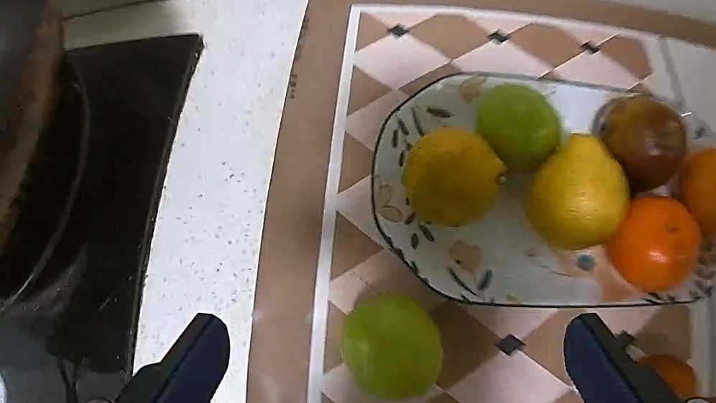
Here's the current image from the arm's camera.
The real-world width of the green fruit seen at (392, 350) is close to 5.2 cm.
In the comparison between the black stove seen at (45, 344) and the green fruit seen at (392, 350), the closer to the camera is the green fruit.
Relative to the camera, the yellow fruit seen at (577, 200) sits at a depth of 22.8 cm.
